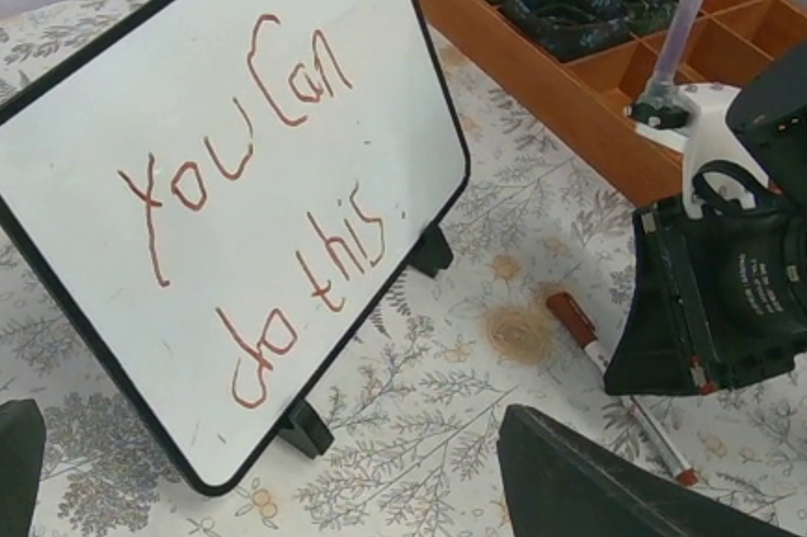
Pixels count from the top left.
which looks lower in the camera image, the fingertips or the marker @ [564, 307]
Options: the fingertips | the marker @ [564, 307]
the fingertips
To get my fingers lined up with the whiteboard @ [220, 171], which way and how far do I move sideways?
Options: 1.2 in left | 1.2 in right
1.2 in left
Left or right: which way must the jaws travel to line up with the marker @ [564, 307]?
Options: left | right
right
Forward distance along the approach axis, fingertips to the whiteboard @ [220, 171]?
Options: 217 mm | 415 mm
217 mm
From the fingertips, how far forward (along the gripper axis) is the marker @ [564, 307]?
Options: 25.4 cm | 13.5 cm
25.4 cm
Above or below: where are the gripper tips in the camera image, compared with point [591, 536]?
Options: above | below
above
